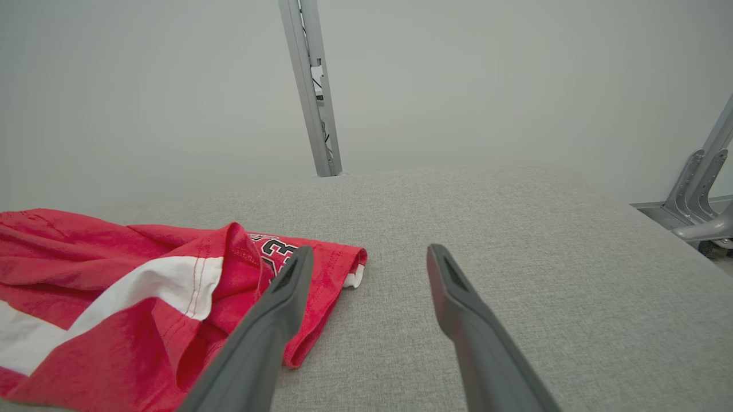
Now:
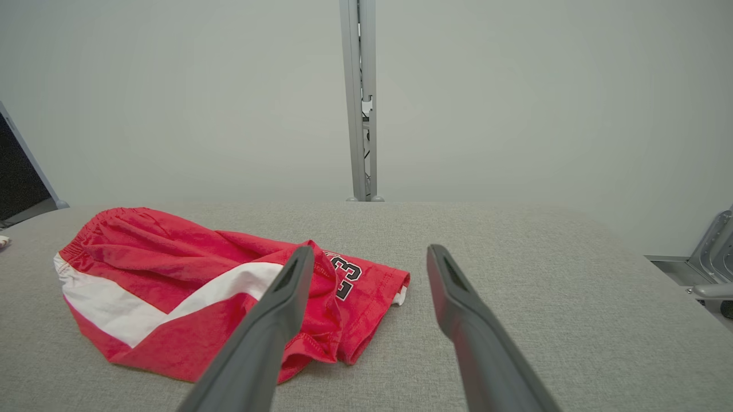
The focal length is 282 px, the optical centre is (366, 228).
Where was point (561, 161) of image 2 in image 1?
[531, 114]
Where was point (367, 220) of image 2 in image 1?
[323, 195]
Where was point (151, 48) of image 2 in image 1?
[63, 31]
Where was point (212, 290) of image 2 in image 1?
[110, 298]
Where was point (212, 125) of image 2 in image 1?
[147, 111]
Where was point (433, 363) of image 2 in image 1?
[395, 352]
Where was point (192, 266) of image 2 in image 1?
[89, 271]
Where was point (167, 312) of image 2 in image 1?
[67, 331]
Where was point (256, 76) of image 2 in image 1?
[187, 50]
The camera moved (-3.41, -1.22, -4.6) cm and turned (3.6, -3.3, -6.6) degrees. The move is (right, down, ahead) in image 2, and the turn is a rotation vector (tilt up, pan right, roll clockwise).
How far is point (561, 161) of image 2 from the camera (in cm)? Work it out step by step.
In image 1: (531, 114)
Lens distortion: small
Without the rotation = (531, 114) rotated by (-3.6, 3.3, 6.6) degrees = (561, 151)
Shift in y = 151 - 161 = -10 px
Pixels from centre = 151 - 228 = -77 px
Depth = (focal length · move down - pixels from centre · move ahead) / shift = (282 · (-1.22) - (-77) · (-4.6)) / (-10) = (-344.04 - 354.2) / (-10) = -698.24 / (-10) = 69.8 cm
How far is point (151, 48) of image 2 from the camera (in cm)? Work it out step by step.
In image 1: (63, 31)
Lens distortion: too large to triangulate
Estimated depth ≈ 63.7 cm
